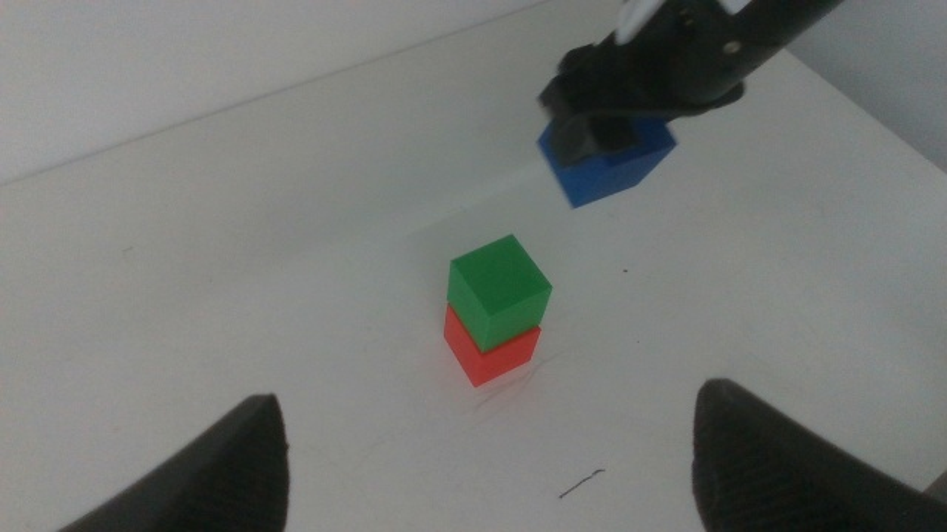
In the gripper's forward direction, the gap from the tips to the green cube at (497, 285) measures 11.8in.
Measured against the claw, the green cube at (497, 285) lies right.
